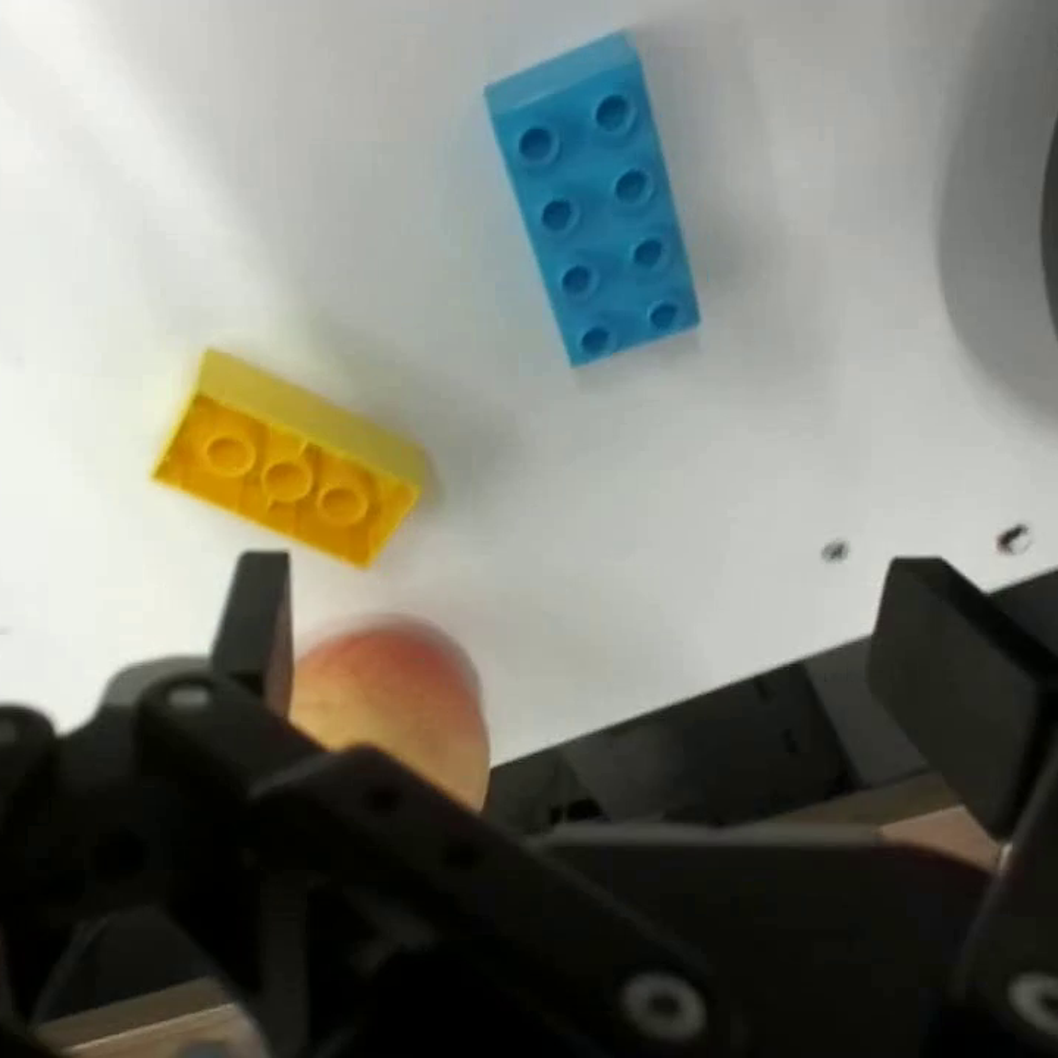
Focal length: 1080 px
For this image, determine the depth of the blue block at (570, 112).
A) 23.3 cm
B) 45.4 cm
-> A) 23.3 cm
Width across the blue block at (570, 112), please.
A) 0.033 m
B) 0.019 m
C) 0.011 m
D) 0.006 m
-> A) 0.033 m
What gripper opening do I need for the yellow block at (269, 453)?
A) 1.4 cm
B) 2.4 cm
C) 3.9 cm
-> C) 3.9 cm
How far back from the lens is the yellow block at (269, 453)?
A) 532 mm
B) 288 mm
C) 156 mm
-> B) 288 mm
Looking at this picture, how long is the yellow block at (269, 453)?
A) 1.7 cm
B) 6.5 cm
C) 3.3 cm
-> B) 6.5 cm
